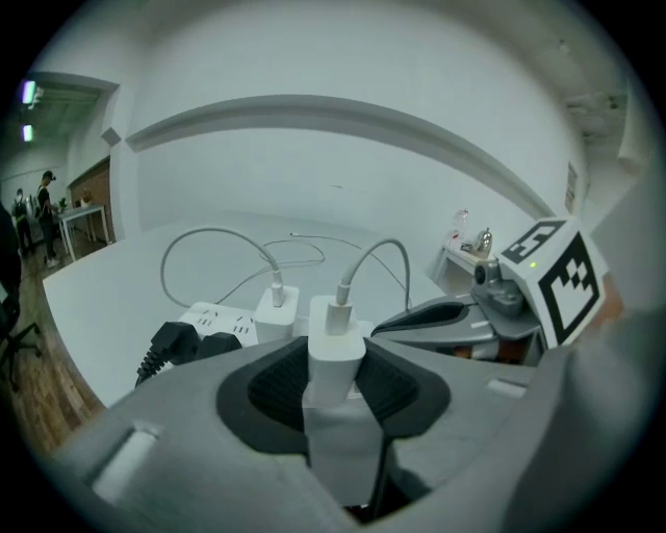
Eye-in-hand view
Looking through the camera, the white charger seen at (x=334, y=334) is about 3.5 inches away.
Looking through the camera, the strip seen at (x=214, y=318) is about 5.5 inches away.
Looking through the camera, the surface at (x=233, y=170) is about 36.7 inches away.
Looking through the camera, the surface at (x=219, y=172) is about 36.9 inches away.
